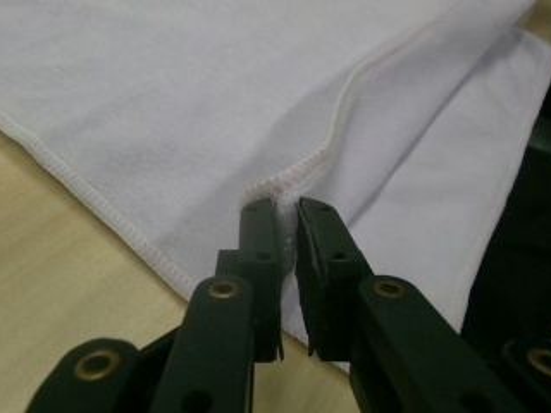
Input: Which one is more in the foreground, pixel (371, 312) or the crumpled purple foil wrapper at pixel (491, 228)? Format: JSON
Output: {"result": null}
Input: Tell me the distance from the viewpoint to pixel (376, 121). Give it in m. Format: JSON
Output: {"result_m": 0.197}
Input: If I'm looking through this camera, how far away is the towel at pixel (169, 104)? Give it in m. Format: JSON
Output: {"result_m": 0.195}
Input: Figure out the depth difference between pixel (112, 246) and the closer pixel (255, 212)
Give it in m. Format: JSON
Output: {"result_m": 0.045}
